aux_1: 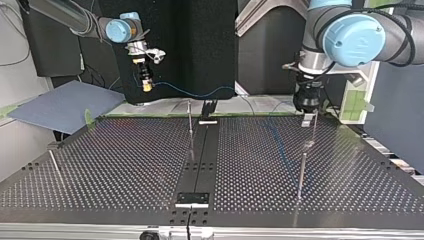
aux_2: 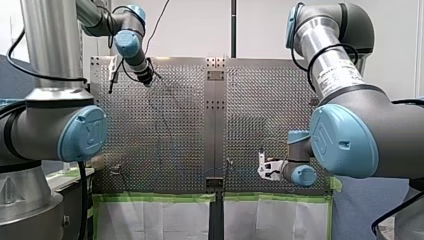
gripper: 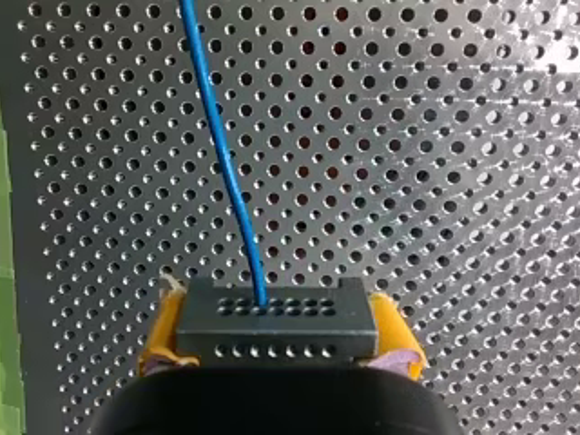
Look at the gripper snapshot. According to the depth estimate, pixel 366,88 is 36.2 cm from the camera.
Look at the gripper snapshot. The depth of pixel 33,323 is 42.7 cm.
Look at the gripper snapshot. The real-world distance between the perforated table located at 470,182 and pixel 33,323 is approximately 34.7 cm.
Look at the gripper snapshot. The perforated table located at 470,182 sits 37.1 cm from the camera.
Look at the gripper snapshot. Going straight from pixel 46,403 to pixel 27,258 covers 13.0 cm.
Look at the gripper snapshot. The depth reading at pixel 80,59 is 36.7 cm.
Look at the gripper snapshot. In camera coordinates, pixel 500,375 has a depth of 41.0 cm.
